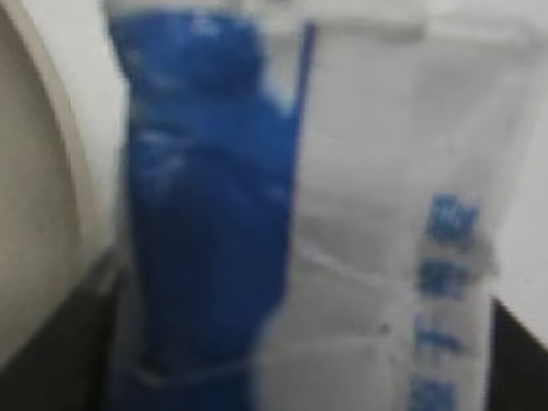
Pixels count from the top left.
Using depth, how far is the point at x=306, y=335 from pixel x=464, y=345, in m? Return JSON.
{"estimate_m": 0.023}
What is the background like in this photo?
The background is a plain, pale whitish-grey surface.
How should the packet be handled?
Grip it gently to avoid tearing it.
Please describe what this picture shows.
The picture shows a blurry close-up of a blue and white plastic packet with blue markings along its right side, with a pale curved object to the left and dark shapes at the lower edges.
